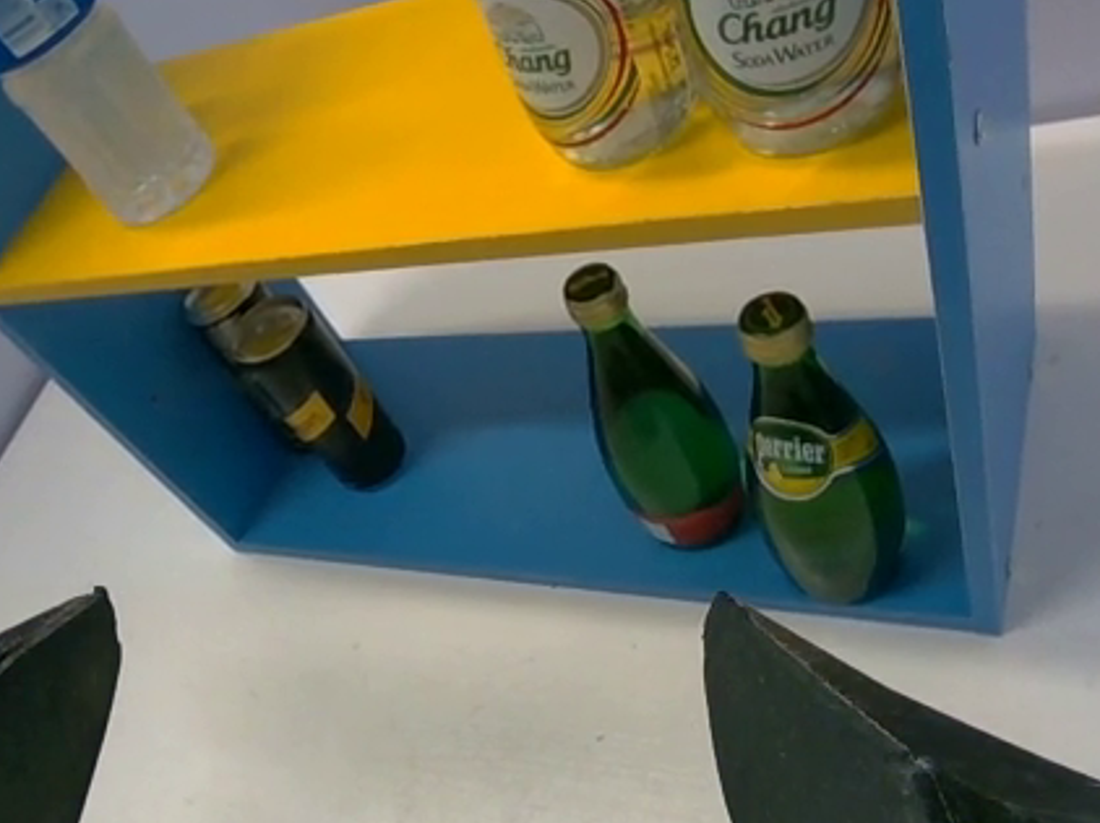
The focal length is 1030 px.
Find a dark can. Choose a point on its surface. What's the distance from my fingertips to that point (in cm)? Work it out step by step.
Where the fingertips would meet: pixel (404, 624), depth ≈ 14.9 cm
Dark can: pixel (290, 358), depth ≈ 62.5 cm
Ahead = object depth − fingertip depth = 62.5 − 14.9 = 47.6 cm
Right of the fingertips ≈ -8.6 cm
Down from the fingertips ≈ -10.3 cm
Straight-line distance = √(ahead² + right² + down²) = √(47.6² + (-8.6)² + (-10.3)²) = 49.5 cm
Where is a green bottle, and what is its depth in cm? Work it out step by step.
Position in the image: (665, 444)
Edge pixels: (595, 431), (697, 380)
Span in the image = √((697 − 595)² + (431 − 380)²) = 114 px
True span ≈ 5.7 cm
Depth = focal length × true span / span in the image = 1030 × 5.7 / 114 = 51.5 cm
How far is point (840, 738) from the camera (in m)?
0.095
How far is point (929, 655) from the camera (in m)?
0.500
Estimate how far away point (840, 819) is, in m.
0.095
